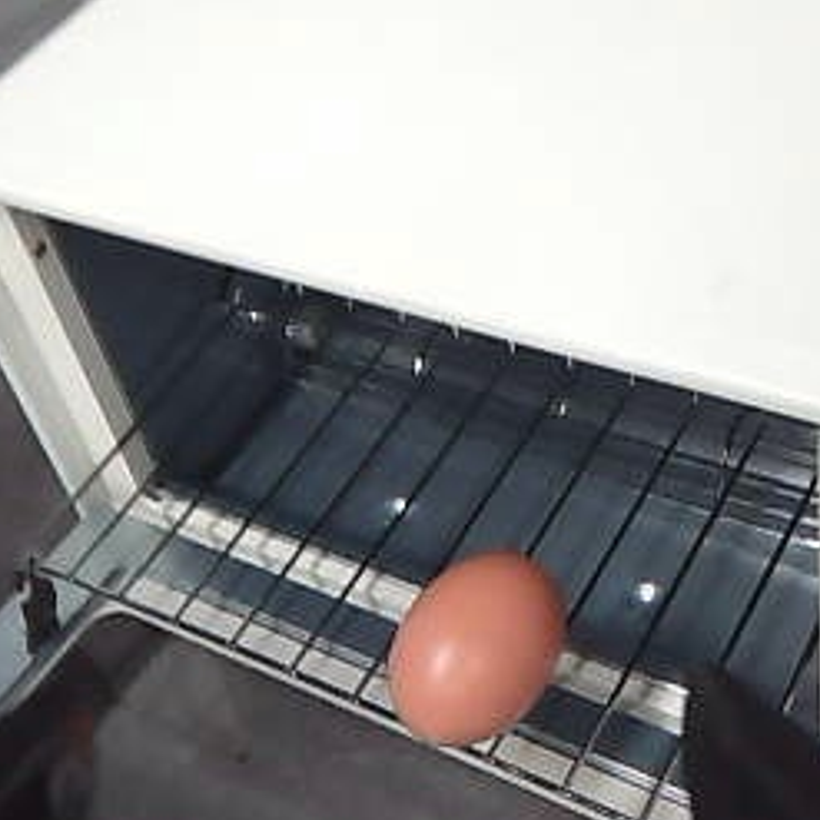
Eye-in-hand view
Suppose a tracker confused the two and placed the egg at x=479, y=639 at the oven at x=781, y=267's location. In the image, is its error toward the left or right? right
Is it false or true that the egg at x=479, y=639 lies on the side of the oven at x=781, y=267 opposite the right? true
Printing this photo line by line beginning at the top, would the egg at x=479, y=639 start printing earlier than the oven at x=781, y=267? no
